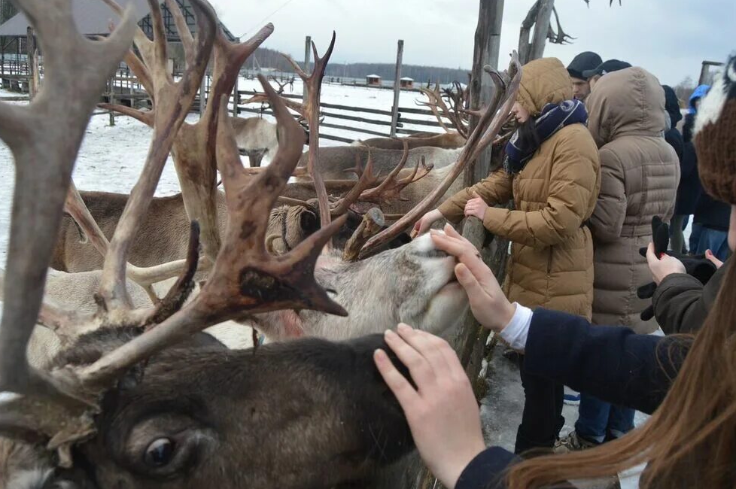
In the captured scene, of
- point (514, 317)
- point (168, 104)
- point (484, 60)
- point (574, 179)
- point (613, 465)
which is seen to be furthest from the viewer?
point (484, 60)

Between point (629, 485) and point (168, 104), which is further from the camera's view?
point (629, 485)

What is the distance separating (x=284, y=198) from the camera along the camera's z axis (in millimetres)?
3929

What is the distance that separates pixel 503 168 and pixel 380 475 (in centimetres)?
248

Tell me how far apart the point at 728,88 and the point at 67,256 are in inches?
190

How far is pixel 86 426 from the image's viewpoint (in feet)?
4.24

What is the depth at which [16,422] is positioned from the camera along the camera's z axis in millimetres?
1234

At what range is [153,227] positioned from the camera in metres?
4.63

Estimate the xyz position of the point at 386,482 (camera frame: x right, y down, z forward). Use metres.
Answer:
(0.06, 0.72, 1.68)

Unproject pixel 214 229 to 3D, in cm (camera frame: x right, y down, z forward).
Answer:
(-61, -6, 222)

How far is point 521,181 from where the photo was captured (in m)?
2.99

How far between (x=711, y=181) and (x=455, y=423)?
2.27 feet

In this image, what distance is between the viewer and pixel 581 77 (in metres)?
5.36

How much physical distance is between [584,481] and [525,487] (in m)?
0.21

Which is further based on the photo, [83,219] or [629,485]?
[629,485]

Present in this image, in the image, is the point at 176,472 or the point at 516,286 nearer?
the point at 176,472

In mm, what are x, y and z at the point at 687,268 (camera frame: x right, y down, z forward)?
(1231, 94, 2149)

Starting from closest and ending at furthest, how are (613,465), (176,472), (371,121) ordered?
(613,465) → (176,472) → (371,121)

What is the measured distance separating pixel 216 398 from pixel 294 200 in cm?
260

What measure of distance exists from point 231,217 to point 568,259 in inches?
81.5

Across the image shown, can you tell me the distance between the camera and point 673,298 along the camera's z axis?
6.25 feet

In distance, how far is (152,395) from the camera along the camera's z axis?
137 cm

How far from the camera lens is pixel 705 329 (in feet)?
3.60
